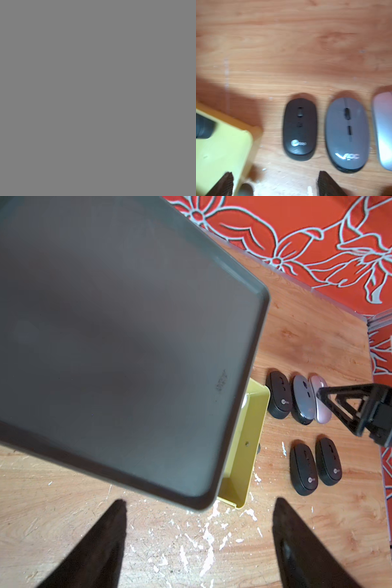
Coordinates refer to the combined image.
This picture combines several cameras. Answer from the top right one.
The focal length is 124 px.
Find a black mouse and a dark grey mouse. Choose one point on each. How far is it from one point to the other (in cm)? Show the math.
Black mouse: at (300, 128), depth ≈ 19.9 cm
Dark grey mouse: at (347, 134), depth ≈ 18.3 cm
Offset in the image plane ≈ 6.7 cm
Depth offset = 19.9 - 18.3 = 1.6 cm
Straight-line distance = √(offset in the image plane² + depth offset²) = √(6.7² + 1.6²) = 6.9 cm
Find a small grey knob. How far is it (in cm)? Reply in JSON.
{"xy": [245, 192], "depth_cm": 21.1}
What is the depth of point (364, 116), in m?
0.18
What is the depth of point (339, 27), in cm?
21.5
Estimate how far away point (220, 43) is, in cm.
26.9
